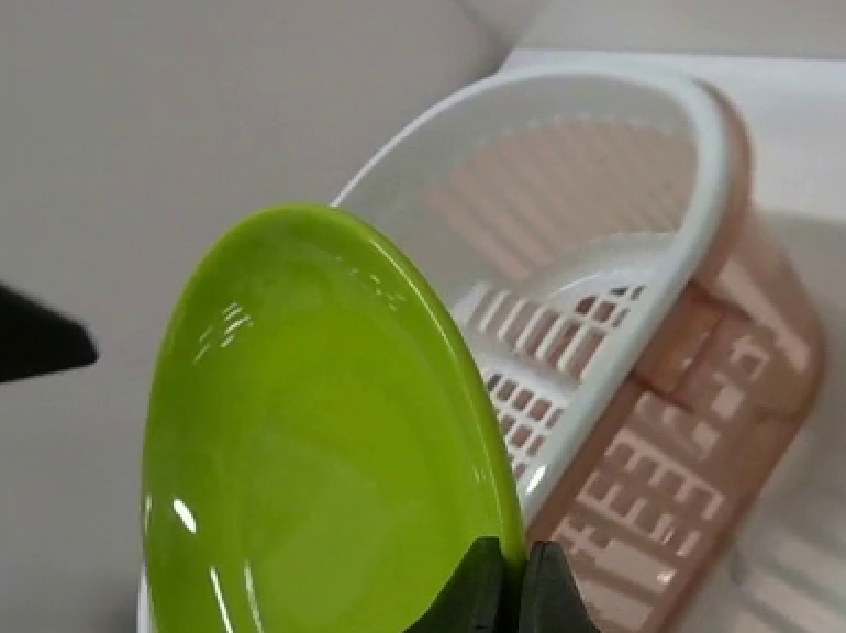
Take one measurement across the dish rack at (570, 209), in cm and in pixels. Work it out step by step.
Real size ≈ 27.8 cm
Edges: (489, 79), (742, 512)
Size in pixels = √((742 − 489)² + (512 − 79)²) = 501 px
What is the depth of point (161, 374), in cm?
22.6
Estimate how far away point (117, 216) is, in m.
0.74
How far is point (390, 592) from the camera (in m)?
0.18
